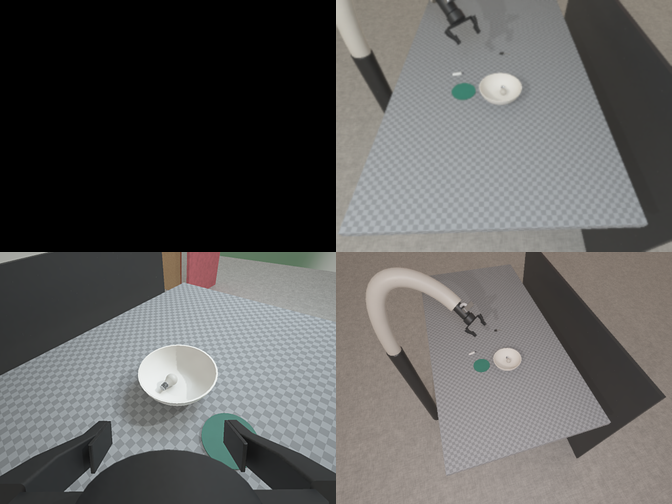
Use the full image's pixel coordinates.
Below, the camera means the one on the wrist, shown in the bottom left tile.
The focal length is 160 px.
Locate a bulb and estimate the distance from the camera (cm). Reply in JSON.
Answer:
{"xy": [169, 381], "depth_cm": 33.0}

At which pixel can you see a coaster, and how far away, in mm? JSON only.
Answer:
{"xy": [216, 437], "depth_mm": 272}

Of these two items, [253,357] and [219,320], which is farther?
[219,320]

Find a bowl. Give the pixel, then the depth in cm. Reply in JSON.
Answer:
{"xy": [187, 369], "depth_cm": 37.3}

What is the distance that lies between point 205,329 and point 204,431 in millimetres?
322

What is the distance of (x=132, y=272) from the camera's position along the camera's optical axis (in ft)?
2.246

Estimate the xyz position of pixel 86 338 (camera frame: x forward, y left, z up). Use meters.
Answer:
(0.495, 0.250, 0.120)

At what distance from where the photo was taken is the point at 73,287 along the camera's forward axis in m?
0.555

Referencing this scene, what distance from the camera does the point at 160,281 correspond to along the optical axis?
817 mm

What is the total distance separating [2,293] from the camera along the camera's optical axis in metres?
0.441

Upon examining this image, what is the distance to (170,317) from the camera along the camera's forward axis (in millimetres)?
547

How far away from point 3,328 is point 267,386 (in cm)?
72.9

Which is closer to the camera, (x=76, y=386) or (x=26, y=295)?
(x=76, y=386)

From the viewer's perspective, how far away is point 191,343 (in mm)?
447

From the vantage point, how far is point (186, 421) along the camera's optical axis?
0.978 feet

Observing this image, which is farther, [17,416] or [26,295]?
[26,295]

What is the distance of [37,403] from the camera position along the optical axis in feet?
1.137

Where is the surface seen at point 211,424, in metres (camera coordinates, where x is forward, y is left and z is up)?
(0.288, -0.078, -0.082)

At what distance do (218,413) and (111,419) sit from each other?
0.206m

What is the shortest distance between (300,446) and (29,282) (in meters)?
0.760
